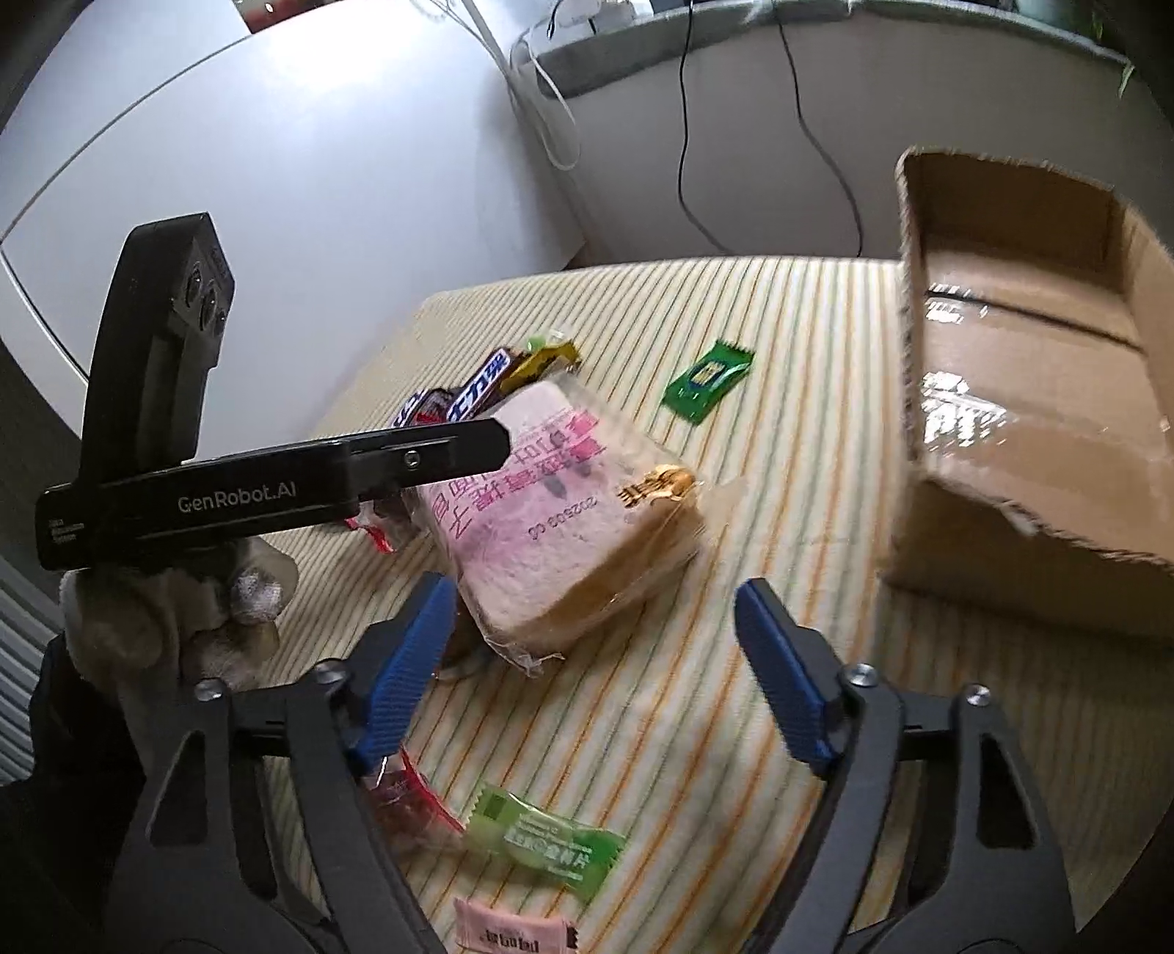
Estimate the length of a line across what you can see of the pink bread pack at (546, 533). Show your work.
Physical size ≈ 9.3 cm
Edges: (473, 614), (639, 431)
Size in pixels = √((639 - 473)² + (614 - 431)²) = 247 px
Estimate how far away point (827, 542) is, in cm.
15.0
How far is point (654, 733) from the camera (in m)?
0.133
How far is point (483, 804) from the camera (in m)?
0.123
